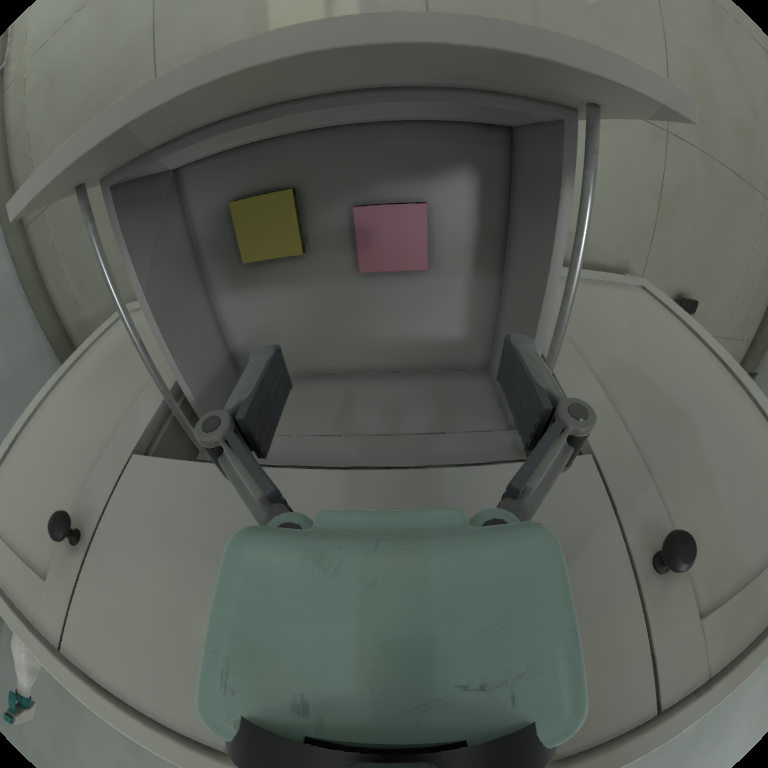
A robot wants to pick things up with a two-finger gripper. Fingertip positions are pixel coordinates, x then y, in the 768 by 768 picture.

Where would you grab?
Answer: [[350, 239], [433, 235]]

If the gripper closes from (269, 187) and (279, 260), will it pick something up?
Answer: Yes

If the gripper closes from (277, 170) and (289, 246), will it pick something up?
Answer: No

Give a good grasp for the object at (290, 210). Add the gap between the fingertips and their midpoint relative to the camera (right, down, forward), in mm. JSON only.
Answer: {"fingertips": [[233, 232], [306, 219]], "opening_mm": 90, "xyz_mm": [-129, -176, 299]}

